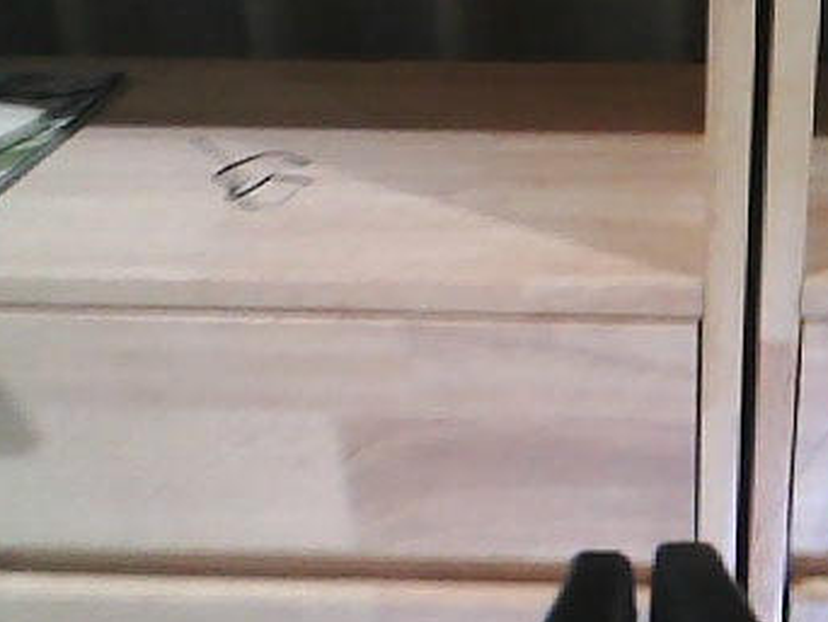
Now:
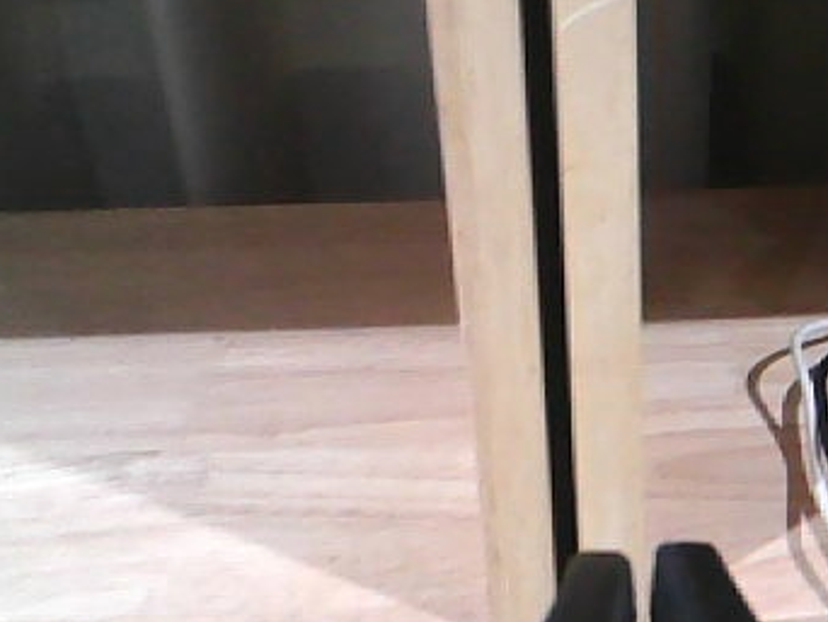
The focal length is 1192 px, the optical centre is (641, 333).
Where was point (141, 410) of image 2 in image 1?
[450, 169]
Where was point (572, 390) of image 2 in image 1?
[771, 104]
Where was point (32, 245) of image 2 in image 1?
[344, 81]
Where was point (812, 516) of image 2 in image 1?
out of view
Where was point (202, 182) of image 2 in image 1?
[448, 55]
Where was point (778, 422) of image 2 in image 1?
out of view
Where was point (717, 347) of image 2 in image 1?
out of view
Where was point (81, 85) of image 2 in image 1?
out of view
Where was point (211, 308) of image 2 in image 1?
[484, 118]
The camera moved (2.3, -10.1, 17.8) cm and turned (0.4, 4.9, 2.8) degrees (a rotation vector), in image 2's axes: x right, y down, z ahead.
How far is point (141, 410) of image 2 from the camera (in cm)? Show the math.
Match in image 1: (450, 169)
Lens distortion: small
Corrected for the turn = (450, 169) rotated by (-0.4, -4.9, -2.8) degrees = (336, 187)
Shift in y = 187 - 410 = -223 px
Pixels from centre = 187 - 333 = -146 px
Depth = (focal length * move down - pixels from centre * move ahead) / shift = (1192 * (-10.1) - (-146) * 17.8) / (-223) = (-12039.2 - (-2598.8)) / (-223) = -9440.4 / (-223) = 42.3 cm
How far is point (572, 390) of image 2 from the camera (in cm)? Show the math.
Match in image 1: (771, 104)
Lens distortion: small
Corrected for the turn = (771, 104) rotated by (-0.4, -4.9, -2.8) degrees = (657, 110)
Shift in y = 110 - 390 = -280 px
Pixels from centre = 110 - 333 = -223 px
Depth = (focal length * move down - pixels from centre * move ahead) / shift = (1192 * (-10.1) - (-223) * 17.8) / (-280) = (-12039.2 - (-3969.4)) / (-280) = -8069.8 / (-280) = 28.8 cm
